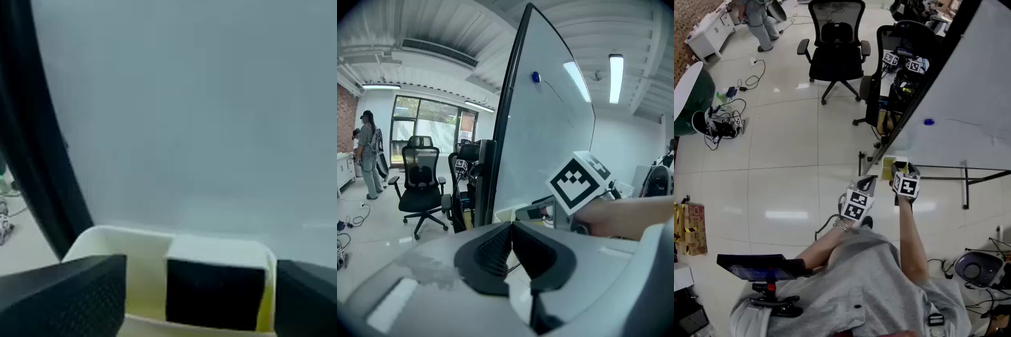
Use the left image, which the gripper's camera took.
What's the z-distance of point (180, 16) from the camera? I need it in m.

I'd say 0.069m.

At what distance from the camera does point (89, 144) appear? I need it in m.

0.108m or so.

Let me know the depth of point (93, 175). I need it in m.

Its depth is about 0.116m.

